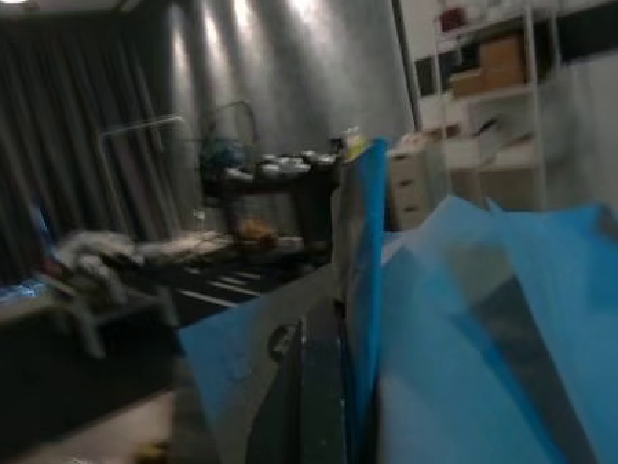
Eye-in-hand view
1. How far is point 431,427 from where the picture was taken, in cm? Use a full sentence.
From the viewpoint of this photo, point 431,427 is 8.1 centimetres away.
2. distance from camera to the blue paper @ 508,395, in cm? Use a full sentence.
In camera coordinates, the blue paper @ 508,395 has a depth of 9.2 centimetres.
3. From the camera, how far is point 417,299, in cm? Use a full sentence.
Relative to the camera, point 417,299 sits at a depth of 10.5 centimetres.
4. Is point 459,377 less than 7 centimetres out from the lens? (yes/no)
No
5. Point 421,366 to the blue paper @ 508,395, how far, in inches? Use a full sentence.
The distance of point 421,366 from the blue paper @ 508,395 is about 0.6 inches.
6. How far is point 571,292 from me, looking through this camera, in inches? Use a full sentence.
Along the camera's viewing axis, point 571,292 is 4.5 inches out.
